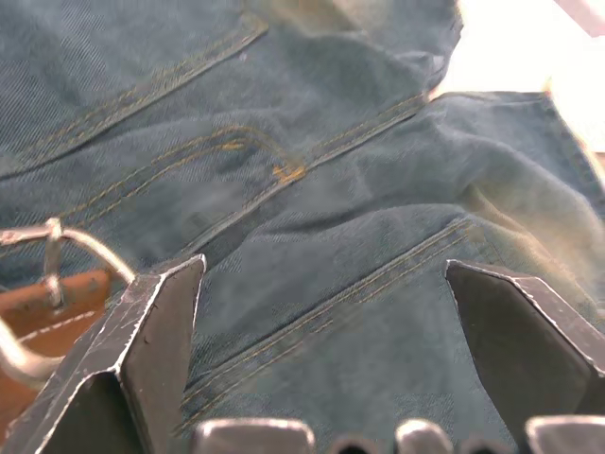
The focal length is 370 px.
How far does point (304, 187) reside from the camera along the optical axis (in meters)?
0.19

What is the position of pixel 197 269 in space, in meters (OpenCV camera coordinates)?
(-0.030, 0.012, 0.104)

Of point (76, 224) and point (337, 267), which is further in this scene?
point (337, 267)

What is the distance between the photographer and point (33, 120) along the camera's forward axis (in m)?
0.16

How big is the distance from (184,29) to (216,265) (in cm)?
14.7

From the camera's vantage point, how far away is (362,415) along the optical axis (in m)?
0.16

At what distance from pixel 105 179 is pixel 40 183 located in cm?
2.3

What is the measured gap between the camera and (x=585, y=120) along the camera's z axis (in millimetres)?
363

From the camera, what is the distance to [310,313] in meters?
0.17

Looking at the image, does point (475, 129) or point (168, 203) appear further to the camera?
point (475, 129)

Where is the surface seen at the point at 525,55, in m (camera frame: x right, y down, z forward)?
(0.240, -0.186, 0.396)

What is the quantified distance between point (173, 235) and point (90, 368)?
0.333ft

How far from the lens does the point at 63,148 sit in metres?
0.16

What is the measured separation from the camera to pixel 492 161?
0.26 m

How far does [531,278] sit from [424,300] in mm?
120

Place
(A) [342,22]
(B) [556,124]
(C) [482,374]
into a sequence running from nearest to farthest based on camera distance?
1. (C) [482,374]
2. (A) [342,22]
3. (B) [556,124]

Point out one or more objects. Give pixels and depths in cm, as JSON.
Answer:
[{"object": "buckle", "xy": [54, 285], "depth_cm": 11.8}]

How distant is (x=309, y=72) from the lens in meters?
0.24
